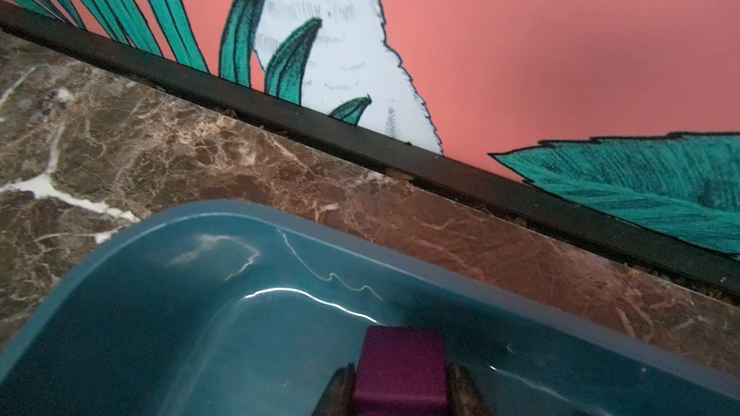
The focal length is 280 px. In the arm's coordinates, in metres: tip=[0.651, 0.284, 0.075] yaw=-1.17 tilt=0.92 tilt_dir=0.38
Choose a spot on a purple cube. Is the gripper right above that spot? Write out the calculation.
Purple cube: pixel (400, 395)
Spot straight below the gripper: (397, 384)
Offset right in the picture ≈ 0.000 m
Offset up in the picture ≈ -0.002 m
Picture right, in the arm's axes = (cos(yaw), sin(yaw)) = (cos(-1.17), sin(-1.17)) = (0.390, -0.921)
Picture up, in the arm's axes = (-sin(yaw), cos(yaw)) = (0.921, 0.390)
Move = offset right · picture right + offset up · picture up = 0.000 · (0.390, -0.921) + (-0.002) · (0.921, 0.390) = (-0.002, -0.001) m
Goal = tip + move = (0.651, 0.284) + (-0.002, -0.001) = (0.649, 0.283) m
Length of the move = √((-0.002)² + (-0.001)²) = 0.002 m
Lined up (within 0.02 m)? 0.002 < 0.02, so yes
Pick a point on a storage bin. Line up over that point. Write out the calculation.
Storage bin: pixel (172, 313)
Spot straight below the gripper: (397, 384)
Offset right in the picture ≈ -0.093 m
Offset up in the picture ≈ 0.023 m
Picture right, in the arm's axes = (cos(yaw), sin(yaw)) = (cos(-1.17), sin(-1.17)) = (0.390, -0.921)
Picture up, in the arm's axes = (-sin(yaw), cos(yaw)) = (0.921, 0.390)
Move = offset right · picture right + offset up · picture up = -0.093 · (0.390, -0.921) + 0.023 · (0.921, 0.390) = (-0.015, 0.095) m
Goal = tip + move = (0.651, 0.284) + (-0.015, 0.095) = (0.636, 0.379) m
Length of the move = √((-0.015)² + 0.095²) = 0.096 m
Already lined up (within 0.02 m)? 0.096 ≥ 0.02, so no
